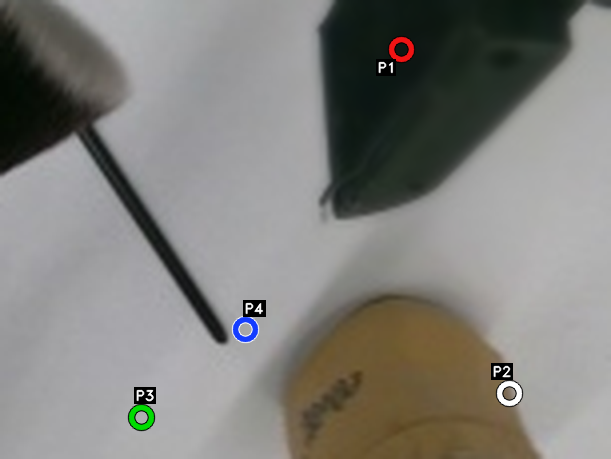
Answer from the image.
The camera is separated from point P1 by 8 centimeters.
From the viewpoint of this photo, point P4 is 33 centimeters away.
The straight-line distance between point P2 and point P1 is 26 centimeters.
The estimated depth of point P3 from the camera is 35 centimeters.
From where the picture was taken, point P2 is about 32 centimeters away.
